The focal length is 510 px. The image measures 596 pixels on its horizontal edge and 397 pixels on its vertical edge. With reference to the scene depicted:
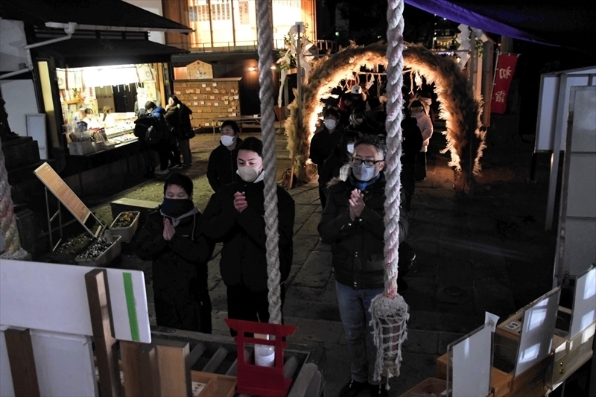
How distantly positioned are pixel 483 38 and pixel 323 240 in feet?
27.9

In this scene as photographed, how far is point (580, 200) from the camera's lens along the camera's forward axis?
495 centimetres

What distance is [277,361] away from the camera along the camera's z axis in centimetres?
195

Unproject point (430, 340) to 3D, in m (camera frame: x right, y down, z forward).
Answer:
(1.21, 1.31, 4.72)

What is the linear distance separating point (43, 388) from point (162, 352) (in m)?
0.47

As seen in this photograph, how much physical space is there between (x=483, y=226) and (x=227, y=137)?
4.19 m

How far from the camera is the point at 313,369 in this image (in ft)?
6.79

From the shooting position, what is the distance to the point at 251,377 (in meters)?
2.00

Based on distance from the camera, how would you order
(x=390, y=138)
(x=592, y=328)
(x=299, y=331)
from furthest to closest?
1. (x=299, y=331)
2. (x=592, y=328)
3. (x=390, y=138)

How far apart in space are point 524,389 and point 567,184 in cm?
296

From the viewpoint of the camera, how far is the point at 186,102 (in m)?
18.1

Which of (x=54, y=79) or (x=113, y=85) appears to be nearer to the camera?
(x=54, y=79)

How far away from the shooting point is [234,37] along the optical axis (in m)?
18.3

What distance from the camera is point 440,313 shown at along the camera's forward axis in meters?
5.25

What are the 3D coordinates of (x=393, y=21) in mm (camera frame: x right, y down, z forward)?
(357, -658, 1917)

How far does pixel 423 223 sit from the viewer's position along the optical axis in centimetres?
820

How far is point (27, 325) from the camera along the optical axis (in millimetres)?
1716

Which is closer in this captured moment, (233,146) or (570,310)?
(570,310)

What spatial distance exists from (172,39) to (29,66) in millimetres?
10398

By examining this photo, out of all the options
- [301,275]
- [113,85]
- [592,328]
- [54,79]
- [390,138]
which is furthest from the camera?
[113,85]

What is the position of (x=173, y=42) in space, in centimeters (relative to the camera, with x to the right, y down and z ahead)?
(-450, -565, 1867)

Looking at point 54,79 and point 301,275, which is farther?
point 54,79

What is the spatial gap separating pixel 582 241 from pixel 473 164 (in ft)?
15.3
